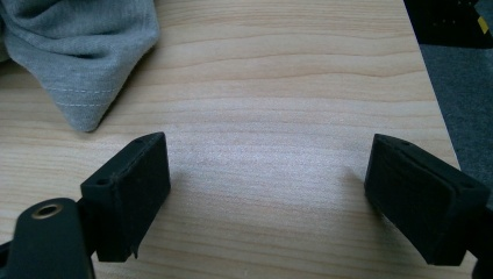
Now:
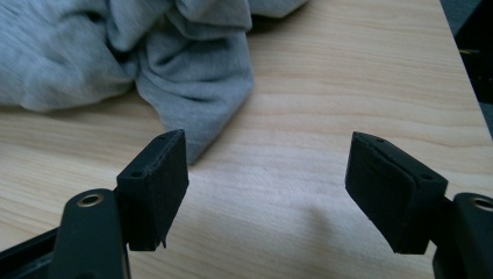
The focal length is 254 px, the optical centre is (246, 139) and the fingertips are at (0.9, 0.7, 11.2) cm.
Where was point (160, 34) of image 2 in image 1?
out of view
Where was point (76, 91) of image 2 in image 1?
out of view
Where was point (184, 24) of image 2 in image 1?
out of view
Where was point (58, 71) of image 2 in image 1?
out of view
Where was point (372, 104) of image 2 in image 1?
[299, 41]
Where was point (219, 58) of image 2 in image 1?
[110, 5]
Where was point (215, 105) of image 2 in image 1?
[105, 59]
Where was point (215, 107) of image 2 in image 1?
[104, 61]
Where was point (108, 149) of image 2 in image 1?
out of view
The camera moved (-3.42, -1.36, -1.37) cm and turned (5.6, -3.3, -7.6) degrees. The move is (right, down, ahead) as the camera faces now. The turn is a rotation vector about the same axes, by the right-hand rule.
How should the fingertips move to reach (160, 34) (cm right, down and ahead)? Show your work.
Same point in image 1: out of view, so can't triangulate
Depth ≈ 13.6 cm
Right of the camera = (x - centre x) · depth / focal length = (160 - 246) · 13.6 / 254 = -4.6 cm
Down from the camera = (y - centre y) · depth / focal length = (34 - 139) · 13.6 / 254 = -5.6 cm
Offset = (right, down, depth) - fingertips = (-4.6, -5.6, 13.6) - (0.9, 0.7, 11.2) = (-5.5, -6.3, 2.4) cm
Between the fingers? no
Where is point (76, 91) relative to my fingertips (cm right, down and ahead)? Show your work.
Same point in image 1: out of view, so can't triangulate
Depth ≈ 13.7 cm
Right of the camera = (x - centre x) · depth / focal length = (76 - 246) · 13.7 / 254 = -9.2 cm
Down from the camera = (y - centre y) · depth / focal length = (91 - 139) · 13.7 / 254 = -2.6 cm
Offset = (right, down, depth) - fingertips = (-9.2, -2.6, 13.7) - (0.9, 0.7, 11.2) = (-10.1, -3.3, 2.5) cm
Between the fingers? no
